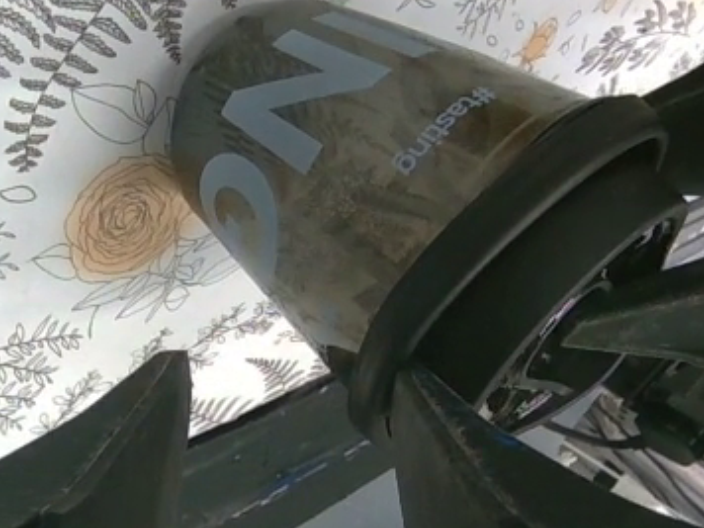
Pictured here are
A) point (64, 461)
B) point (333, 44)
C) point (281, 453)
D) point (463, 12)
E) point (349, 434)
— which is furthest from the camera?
point (349, 434)

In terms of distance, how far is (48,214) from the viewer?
18.7 centimetres

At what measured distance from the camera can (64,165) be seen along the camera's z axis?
182 millimetres

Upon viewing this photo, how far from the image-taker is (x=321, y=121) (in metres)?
0.159

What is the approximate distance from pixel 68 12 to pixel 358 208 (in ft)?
0.249

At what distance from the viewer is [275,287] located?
16.9 centimetres

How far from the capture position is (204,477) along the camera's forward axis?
1.086 ft

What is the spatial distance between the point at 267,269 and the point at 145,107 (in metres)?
0.056

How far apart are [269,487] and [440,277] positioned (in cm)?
28.0

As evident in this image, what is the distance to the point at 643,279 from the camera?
16.8 cm

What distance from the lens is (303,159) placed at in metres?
0.158

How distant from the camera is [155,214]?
0.214 metres

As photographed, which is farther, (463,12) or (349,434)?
(349,434)

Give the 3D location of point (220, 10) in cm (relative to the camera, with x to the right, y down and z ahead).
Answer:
(-3.2, -6.2, 18.9)

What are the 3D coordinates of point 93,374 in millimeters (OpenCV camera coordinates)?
(-80, 34, 235)

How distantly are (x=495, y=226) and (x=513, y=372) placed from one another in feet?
0.119

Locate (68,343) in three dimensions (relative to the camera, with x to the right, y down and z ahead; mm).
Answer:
(-82, 23, 218)

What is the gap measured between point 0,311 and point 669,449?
1.417ft

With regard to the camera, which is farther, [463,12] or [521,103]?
[463,12]

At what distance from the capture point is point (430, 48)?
0.168m

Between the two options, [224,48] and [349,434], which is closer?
[224,48]

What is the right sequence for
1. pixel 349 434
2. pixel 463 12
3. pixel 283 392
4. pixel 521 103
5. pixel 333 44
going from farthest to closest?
pixel 349 434 > pixel 283 392 > pixel 463 12 > pixel 333 44 > pixel 521 103

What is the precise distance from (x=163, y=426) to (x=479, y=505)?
0.056 m
